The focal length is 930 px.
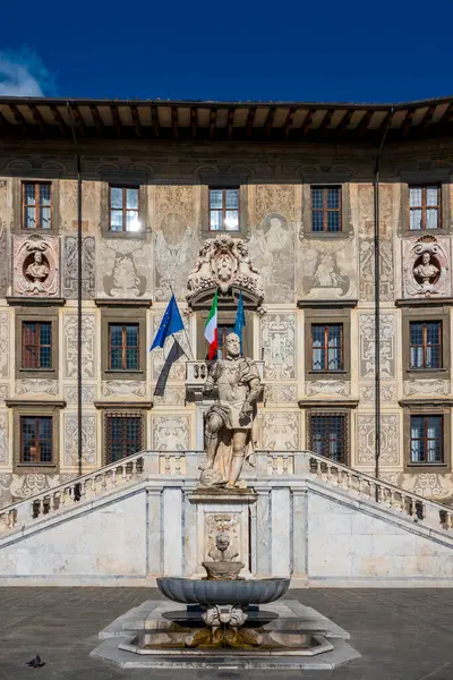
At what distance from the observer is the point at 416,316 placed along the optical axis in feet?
94.5

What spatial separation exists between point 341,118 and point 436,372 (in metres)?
8.25

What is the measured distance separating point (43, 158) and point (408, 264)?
11792 mm

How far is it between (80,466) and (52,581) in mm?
4845

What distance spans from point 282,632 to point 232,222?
56.2 feet

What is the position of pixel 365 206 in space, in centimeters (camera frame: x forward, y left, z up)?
(2928, -435, 418)

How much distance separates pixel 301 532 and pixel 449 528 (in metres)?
3.95

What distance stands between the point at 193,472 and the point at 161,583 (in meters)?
10.6

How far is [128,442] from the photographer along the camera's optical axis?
28.6 metres

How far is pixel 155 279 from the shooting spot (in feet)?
95.0

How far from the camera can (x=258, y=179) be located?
29.3m

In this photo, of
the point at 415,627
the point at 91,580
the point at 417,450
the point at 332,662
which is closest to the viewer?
the point at 332,662

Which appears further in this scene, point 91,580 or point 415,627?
point 91,580

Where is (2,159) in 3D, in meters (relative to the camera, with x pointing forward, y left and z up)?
(28.91, 6.93, 5.60)

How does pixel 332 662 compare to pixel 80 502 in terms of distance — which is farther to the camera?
pixel 80 502

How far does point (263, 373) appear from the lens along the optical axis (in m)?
28.7

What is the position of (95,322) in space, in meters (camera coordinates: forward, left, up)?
(28.75, 4.03, 0.54)

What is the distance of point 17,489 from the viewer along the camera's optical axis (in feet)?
92.1

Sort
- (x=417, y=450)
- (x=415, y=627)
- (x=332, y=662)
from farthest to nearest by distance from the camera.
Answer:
(x=417, y=450)
(x=415, y=627)
(x=332, y=662)

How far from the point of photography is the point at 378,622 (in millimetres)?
17094

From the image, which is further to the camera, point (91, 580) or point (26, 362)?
point (26, 362)

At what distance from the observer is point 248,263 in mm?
28938

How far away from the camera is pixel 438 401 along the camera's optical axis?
28391mm
